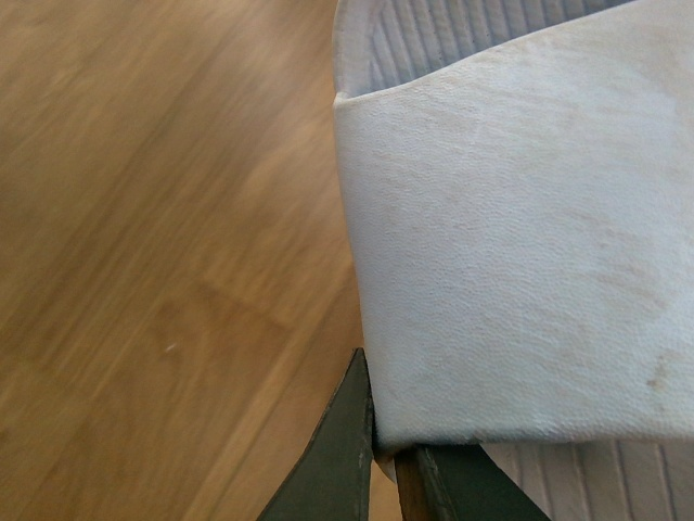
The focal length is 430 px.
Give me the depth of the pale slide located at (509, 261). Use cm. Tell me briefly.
7 cm.
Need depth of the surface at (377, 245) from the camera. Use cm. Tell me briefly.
Somewhere near 8 cm.
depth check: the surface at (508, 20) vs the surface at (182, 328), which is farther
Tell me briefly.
The farther one is the surface at (182, 328).
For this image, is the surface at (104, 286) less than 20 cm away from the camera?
no
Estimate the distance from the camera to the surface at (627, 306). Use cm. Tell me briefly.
It's roughly 6 cm from the lens.
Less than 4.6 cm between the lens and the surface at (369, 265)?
no
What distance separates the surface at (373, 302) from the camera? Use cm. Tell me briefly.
It's 8 cm away.
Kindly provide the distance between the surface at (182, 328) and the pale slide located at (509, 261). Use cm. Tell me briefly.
Estimated: 34 cm.
